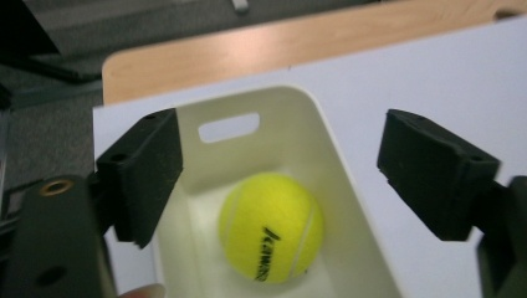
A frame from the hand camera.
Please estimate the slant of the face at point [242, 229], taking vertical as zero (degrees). around 49°
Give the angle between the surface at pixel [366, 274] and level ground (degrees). around 88°
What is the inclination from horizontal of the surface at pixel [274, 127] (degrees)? around 85°
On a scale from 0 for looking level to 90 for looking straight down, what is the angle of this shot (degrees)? around 56°
